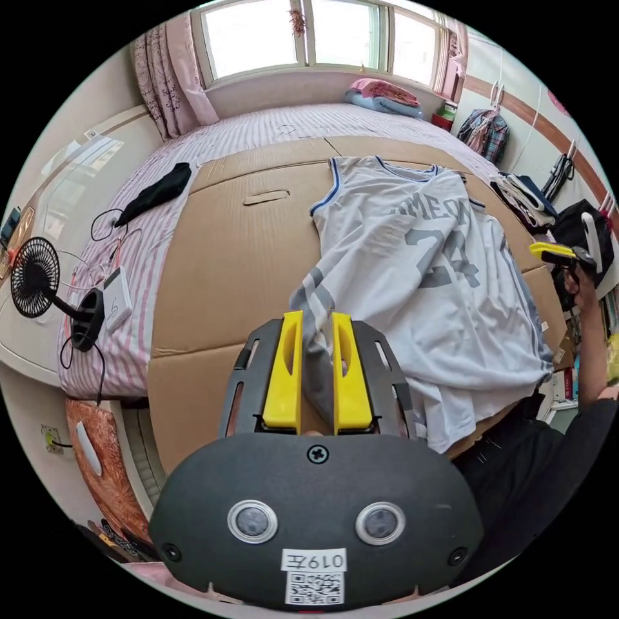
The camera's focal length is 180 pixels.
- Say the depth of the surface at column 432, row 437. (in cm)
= 16.5
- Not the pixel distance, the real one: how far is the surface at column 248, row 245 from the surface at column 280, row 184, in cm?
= 20.1
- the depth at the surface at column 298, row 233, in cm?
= 29.3
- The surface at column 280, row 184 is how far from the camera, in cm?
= 35.8
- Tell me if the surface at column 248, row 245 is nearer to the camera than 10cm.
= no
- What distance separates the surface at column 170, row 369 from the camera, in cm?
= 21.1
